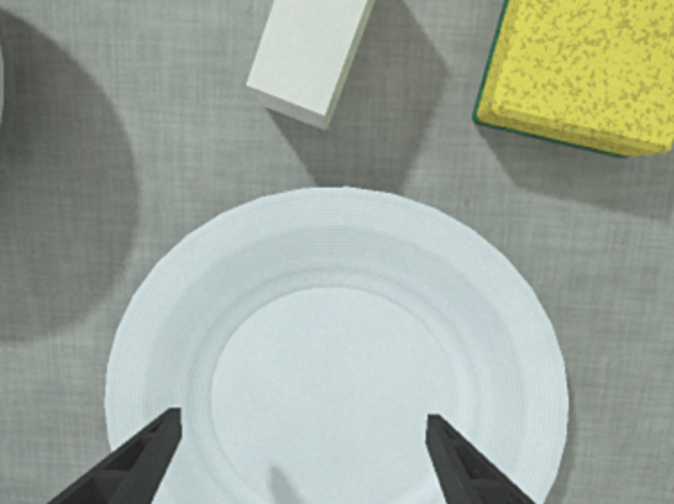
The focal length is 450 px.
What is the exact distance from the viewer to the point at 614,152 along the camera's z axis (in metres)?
0.166

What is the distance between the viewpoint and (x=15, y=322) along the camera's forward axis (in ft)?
0.583

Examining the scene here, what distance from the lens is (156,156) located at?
0.170m

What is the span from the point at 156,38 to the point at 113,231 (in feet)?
0.239

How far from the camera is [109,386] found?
0.164m

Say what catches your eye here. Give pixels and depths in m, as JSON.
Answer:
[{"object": "sponge", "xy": [606, 36], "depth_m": 0.143}, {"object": "plate", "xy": [333, 395], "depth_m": 0.178}, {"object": "block", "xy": [319, 20], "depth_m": 0.133}]

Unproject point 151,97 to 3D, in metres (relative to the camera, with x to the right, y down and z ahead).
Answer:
(-0.069, -0.057, 0.167)

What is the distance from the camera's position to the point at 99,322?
17.8cm

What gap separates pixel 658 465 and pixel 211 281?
0.631 ft

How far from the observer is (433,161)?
0.561 feet

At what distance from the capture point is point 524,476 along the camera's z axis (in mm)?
171

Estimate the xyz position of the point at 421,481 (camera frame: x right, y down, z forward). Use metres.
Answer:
(0.034, 0.093, 0.182)

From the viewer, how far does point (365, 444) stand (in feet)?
0.592

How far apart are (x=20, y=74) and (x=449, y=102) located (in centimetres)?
15.8
